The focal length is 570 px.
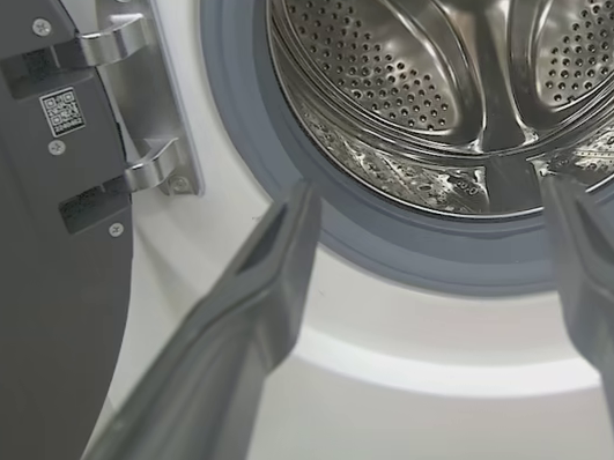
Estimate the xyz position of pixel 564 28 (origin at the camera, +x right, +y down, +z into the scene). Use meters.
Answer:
(0.311, -0.247, 0.635)

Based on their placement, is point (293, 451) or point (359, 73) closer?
point (293, 451)

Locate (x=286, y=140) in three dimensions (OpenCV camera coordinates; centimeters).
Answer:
(-1.3, -5.9, 38.3)

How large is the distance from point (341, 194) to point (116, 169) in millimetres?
148

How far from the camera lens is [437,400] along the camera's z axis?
1.479 ft

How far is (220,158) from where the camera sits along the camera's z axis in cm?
39.0

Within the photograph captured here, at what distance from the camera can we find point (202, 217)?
1.370 feet

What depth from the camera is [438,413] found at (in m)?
0.46

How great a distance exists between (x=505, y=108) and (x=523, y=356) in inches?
15.37

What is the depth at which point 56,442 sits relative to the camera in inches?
14.34

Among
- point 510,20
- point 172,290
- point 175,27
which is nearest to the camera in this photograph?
point 175,27

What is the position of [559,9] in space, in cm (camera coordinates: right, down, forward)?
(29.8, -26.5, 62.3)

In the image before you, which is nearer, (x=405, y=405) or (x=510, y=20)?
(x=405, y=405)

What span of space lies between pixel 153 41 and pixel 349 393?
0.29m

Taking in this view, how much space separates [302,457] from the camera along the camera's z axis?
52.2 centimetres

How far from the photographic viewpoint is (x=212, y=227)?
0.42 meters

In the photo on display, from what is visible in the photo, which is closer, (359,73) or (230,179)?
(230,179)

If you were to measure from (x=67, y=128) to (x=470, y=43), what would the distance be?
1.665 feet

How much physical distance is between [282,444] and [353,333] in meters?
0.13

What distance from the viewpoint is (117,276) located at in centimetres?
36.1

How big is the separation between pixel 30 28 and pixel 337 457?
396 millimetres

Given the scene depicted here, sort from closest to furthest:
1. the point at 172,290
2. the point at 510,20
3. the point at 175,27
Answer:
the point at 175,27 < the point at 172,290 < the point at 510,20

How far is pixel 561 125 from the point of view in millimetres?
699
